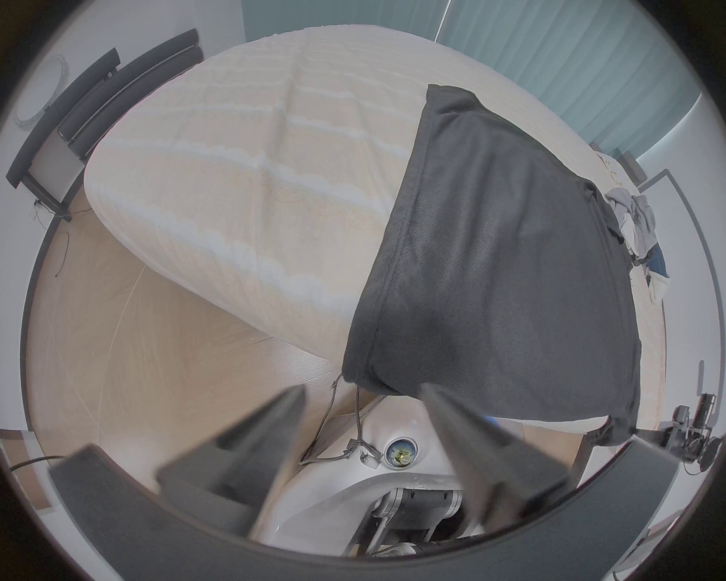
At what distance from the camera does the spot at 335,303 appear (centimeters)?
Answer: 11.9 cm
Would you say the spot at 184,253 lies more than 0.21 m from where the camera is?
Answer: no
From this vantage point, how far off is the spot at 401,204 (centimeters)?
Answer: 13.7 cm
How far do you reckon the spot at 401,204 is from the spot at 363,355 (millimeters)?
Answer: 109 mm
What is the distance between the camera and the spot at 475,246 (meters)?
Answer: 0.135 m
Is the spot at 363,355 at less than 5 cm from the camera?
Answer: no
